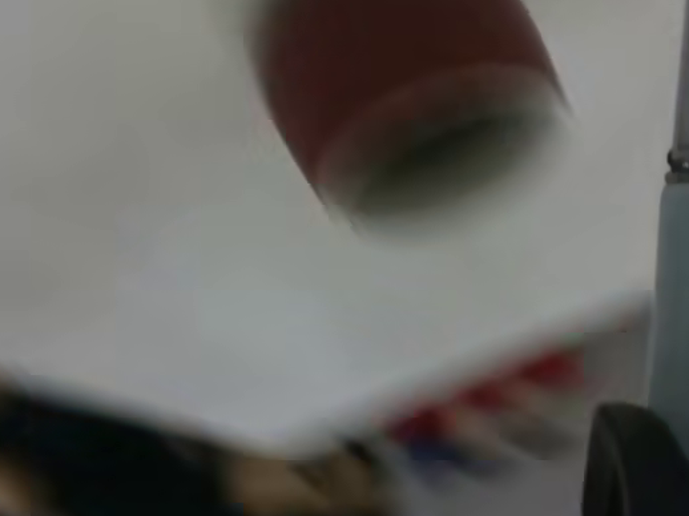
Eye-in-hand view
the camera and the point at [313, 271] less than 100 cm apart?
yes
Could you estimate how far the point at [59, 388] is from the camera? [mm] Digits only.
470
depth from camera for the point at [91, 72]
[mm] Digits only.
288
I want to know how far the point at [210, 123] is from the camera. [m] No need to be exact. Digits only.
0.33
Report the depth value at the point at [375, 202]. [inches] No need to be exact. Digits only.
11
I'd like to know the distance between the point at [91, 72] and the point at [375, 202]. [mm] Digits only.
107
